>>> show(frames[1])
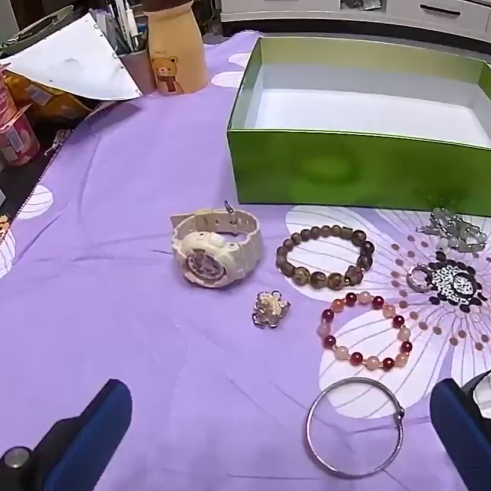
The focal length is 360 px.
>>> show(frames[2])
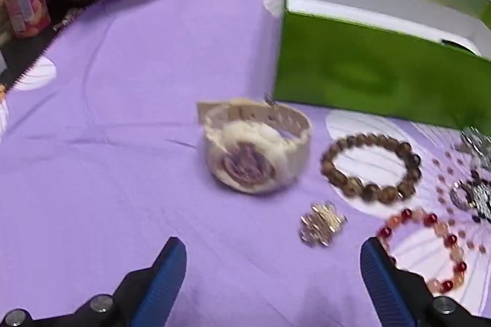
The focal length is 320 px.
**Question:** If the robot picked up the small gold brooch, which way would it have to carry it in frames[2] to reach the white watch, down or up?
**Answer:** up

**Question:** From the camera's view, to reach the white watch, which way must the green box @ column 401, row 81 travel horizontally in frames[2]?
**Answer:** left

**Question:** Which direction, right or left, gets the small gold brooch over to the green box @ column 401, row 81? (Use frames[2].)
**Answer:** right

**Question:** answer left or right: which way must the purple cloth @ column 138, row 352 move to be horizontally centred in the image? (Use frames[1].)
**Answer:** right

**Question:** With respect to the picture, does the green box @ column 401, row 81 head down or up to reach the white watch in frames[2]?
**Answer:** down

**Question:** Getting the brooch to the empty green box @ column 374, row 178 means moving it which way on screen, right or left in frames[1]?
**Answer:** right

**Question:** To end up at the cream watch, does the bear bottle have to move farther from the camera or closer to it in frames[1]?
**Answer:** closer

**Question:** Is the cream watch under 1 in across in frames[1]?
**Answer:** Nope

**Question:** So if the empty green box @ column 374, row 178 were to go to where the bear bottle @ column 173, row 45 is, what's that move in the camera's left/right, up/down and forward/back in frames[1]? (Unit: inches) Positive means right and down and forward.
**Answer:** [-7.8, -7.9, 3.6]

